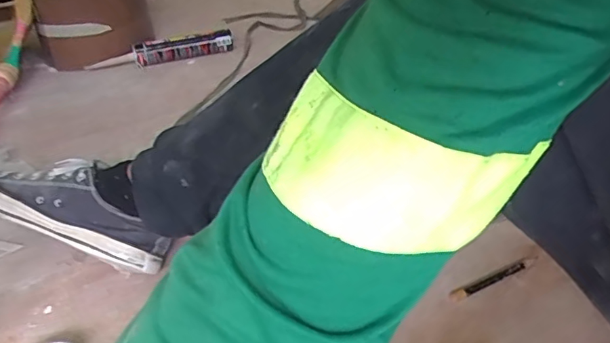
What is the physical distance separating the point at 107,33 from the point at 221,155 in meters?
0.703

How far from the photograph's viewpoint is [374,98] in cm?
19.2

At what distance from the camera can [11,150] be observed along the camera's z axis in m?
0.826

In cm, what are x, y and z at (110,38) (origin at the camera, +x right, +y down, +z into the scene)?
(-41.3, -28.2, 110.9)

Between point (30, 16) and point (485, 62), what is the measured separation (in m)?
1.060

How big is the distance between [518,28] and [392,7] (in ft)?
0.154

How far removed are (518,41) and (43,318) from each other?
563mm

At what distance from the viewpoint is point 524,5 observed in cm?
17.1

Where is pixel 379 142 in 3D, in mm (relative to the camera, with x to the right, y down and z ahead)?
(27, -11, 191)

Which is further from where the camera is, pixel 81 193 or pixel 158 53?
pixel 158 53

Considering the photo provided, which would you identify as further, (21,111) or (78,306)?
(21,111)

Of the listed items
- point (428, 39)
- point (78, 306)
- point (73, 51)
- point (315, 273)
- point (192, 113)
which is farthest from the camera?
point (73, 51)

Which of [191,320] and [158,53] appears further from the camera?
[158,53]

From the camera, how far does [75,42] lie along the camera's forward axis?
104.7 centimetres

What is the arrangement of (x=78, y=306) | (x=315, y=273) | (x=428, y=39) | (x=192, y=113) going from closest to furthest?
(x=428, y=39)
(x=315, y=273)
(x=78, y=306)
(x=192, y=113)

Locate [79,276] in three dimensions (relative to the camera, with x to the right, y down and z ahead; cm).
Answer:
(-26.4, 12.3, 61.2)

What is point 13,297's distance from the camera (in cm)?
59.2

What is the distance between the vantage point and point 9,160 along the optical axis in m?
0.809

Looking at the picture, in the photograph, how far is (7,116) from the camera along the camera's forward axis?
903 millimetres

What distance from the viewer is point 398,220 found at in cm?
19.9

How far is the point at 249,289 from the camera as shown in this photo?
21.6 cm

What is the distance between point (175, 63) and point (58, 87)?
0.235 metres

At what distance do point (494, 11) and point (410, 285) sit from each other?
0.115 meters
